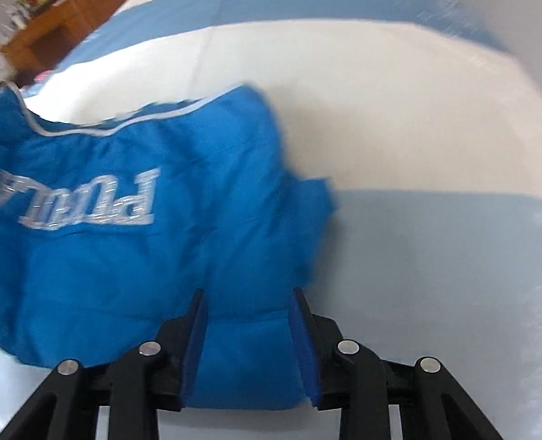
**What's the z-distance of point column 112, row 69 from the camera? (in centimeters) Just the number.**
41.3

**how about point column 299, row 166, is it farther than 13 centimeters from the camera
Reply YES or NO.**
YES.

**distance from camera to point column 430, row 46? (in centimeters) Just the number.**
35.8

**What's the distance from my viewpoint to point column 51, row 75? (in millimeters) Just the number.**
471

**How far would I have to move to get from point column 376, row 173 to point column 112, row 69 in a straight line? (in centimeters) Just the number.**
48.6

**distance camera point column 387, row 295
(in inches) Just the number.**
8.5

